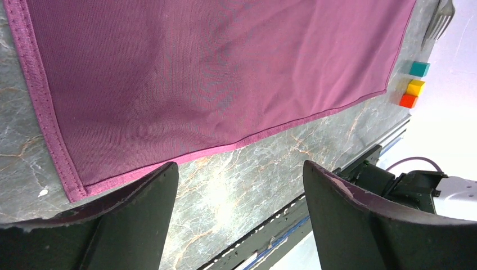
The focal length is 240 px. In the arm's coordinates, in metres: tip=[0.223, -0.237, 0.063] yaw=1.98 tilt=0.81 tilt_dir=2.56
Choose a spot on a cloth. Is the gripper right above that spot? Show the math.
Cloth: pixel (167, 80)
Going straight down, the gripper lands at: (191, 135)
Gap right in the image ~ -0.014 m
Gap up in the image ~ 0.046 m
Image right, in the arm's axes = (cos(yaw), sin(yaw)) = (cos(1.98), sin(1.98)) = (-0.398, 0.917)
Image up, in the arm's axes = (-sin(yaw), cos(yaw)) = (-0.917, -0.398)
Move = gap right * image right + gap up * image up = -0.014 * (-0.398, 0.917) + 0.046 * (-0.917, -0.398) = (-0.037, -0.031) m
Target = tip + move = (0.223, -0.237) + (-0.037, -0.031) = (0.186, -0.268) m
Distance to move = sqrt((-0.037)**2 + (-0.031)**2) = 0.048 m
Lined up (within 0.02 m)? 0.048 >= 0.02, so no
